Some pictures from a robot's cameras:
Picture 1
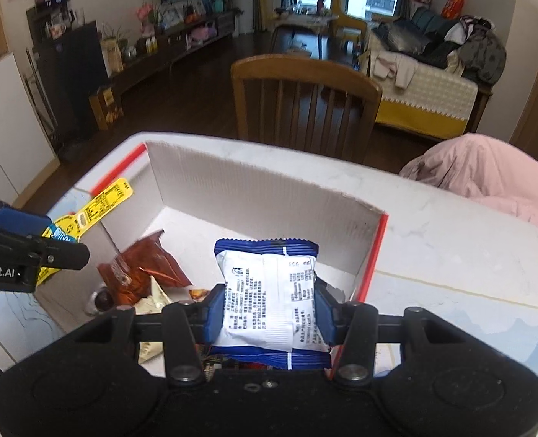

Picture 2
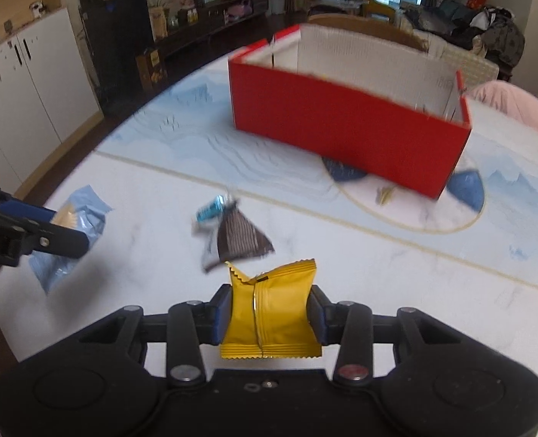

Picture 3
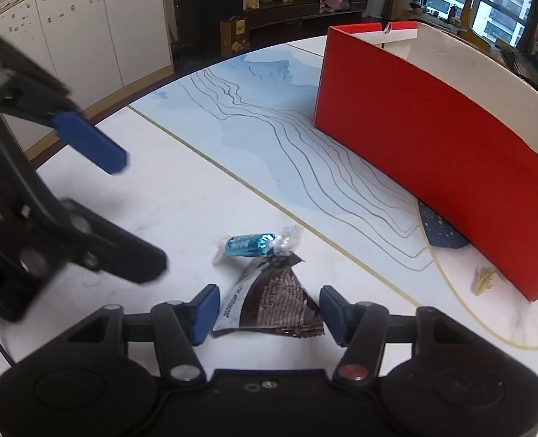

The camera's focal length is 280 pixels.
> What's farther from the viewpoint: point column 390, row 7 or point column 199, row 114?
point column 390, row 7
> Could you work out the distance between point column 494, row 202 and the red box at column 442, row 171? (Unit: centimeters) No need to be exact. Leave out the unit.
5
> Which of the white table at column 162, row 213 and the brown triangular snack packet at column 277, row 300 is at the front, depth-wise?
brown triangular snack packet
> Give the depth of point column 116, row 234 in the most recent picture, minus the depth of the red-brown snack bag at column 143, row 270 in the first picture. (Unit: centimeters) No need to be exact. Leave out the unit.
-16
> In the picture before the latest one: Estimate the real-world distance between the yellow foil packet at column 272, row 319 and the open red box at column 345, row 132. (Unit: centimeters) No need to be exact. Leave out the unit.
24
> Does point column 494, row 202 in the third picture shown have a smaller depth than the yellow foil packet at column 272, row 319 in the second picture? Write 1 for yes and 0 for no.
0
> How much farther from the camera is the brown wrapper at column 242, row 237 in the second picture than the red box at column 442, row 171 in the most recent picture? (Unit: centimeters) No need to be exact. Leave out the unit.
5
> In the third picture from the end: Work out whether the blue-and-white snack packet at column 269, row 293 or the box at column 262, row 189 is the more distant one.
box
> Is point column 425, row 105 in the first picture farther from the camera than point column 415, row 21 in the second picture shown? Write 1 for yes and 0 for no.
0
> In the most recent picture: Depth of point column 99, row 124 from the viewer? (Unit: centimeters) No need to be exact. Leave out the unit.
28
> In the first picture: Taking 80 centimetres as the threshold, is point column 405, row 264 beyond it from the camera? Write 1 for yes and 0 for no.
0
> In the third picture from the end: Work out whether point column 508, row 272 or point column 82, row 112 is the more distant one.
point column 82, row 112
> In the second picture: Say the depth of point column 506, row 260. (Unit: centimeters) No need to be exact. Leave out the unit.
24
